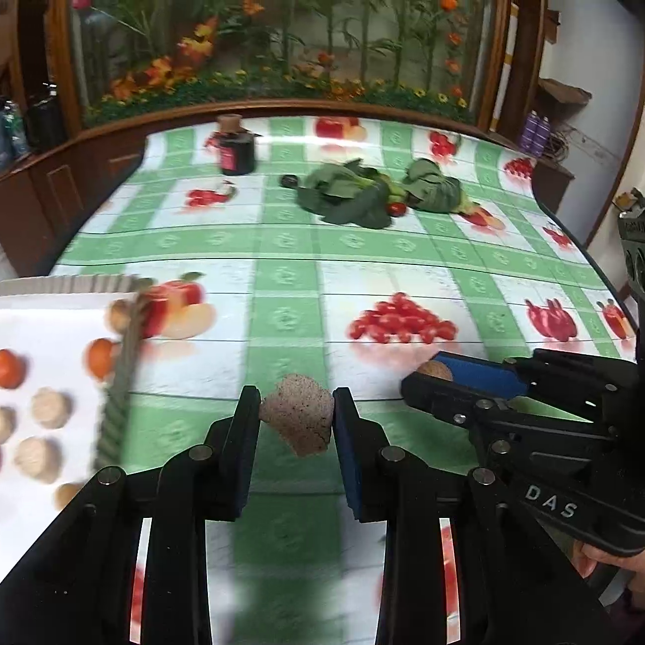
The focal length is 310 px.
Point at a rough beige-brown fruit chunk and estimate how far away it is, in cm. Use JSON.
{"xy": [299, 408], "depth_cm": 11.4}
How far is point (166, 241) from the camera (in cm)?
29.9
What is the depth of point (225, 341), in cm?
22.0
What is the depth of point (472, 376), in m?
0.145
